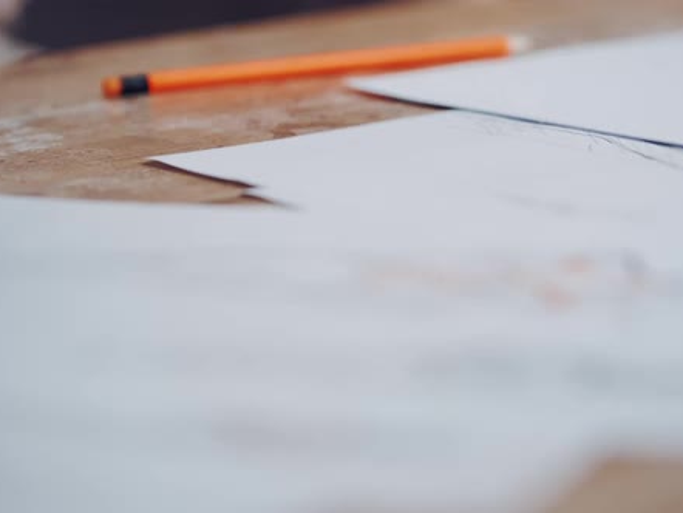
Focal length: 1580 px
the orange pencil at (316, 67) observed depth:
605 mm
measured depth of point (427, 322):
370 mm
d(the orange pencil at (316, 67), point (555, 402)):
289 mm
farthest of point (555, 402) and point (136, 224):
Point (136, 224)
